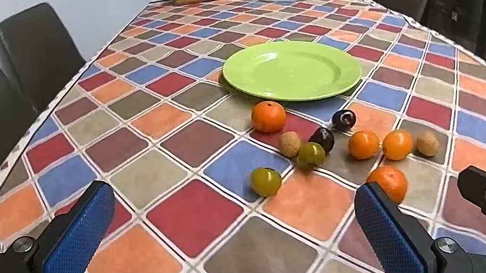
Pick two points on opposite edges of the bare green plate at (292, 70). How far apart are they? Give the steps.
Physical span ~ 22.1 cm
Edge pixels: (222, 67), (363, 75)
Apparent span = sqrt((363 - 222)**2 + (75 - 67)**2) = 141 px
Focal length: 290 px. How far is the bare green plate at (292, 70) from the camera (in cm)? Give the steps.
Distance from the camera = focal length * physical span / apparent span = 290 * 22.1 / 141 = 45.5 cm
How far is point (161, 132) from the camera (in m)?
0.362
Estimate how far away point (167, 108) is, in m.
0.413
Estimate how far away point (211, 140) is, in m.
0.340
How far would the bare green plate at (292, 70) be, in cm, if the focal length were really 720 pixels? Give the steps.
Distance from the camera = focal length * physical span / apparent span = 720 * 22.1 / 141 = 112.9 cm
